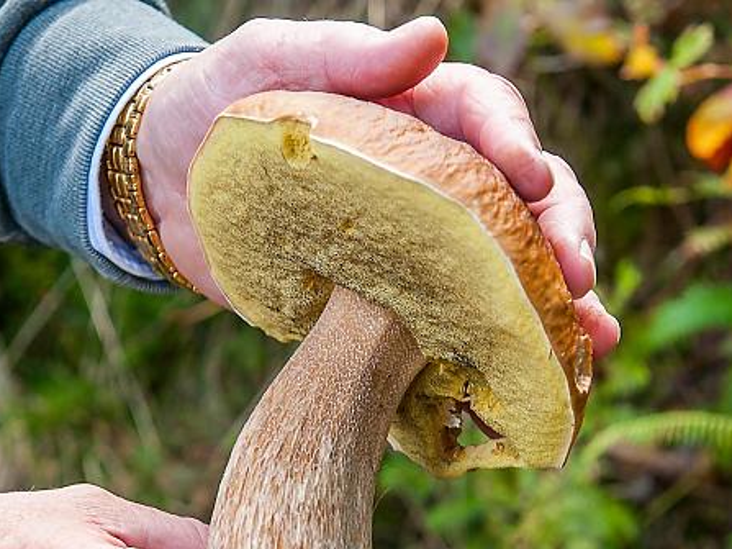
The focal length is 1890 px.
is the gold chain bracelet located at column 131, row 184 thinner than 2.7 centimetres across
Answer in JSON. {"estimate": true}
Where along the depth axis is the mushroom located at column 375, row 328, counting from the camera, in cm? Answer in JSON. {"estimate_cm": 57.1}
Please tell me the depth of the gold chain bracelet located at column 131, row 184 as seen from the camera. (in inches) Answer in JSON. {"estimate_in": 25.6}
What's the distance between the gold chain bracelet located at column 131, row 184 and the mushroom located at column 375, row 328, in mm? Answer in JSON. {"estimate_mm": 125}
